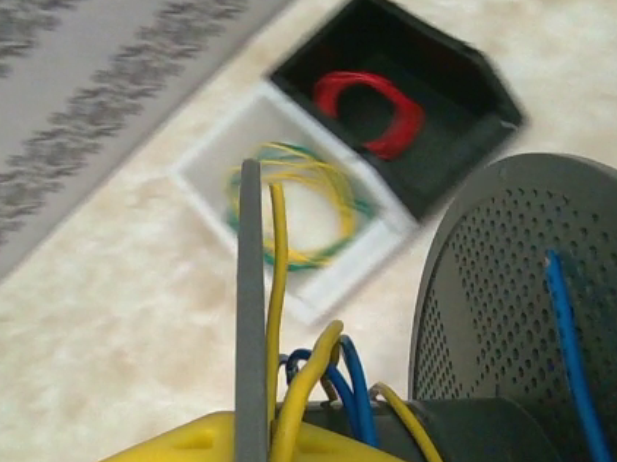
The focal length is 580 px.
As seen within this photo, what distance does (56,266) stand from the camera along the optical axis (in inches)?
23.73

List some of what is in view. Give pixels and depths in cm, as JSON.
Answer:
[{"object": "spool", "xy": [584, 277], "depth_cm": 12.4}, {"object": "white box", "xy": [211, 196], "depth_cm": 51.8}, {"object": "black box", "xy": [437, 43], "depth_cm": 46.9}]

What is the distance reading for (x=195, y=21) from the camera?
0.580 metres

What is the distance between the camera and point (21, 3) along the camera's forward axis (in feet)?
1.503

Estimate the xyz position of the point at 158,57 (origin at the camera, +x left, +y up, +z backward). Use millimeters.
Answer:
(153, 177, -578)

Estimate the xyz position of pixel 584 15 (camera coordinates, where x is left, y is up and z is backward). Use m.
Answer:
(-0.239, 0.188, -0.525)

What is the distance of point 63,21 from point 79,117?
101 millimetres

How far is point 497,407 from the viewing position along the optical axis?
14.5cm

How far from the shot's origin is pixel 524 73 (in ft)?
1.706

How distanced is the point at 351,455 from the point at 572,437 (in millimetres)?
69

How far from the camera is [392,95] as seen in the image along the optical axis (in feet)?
1.736

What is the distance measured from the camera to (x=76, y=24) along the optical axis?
500 mm

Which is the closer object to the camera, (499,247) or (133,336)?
(499,247)

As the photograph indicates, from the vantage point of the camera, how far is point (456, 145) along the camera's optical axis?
51.0 centimetres

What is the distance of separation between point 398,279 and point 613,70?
246mm

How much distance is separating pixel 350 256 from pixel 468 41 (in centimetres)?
24.5

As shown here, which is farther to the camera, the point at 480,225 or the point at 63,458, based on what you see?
the point at 63,458

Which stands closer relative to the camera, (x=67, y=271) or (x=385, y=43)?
(x=385, y=43)
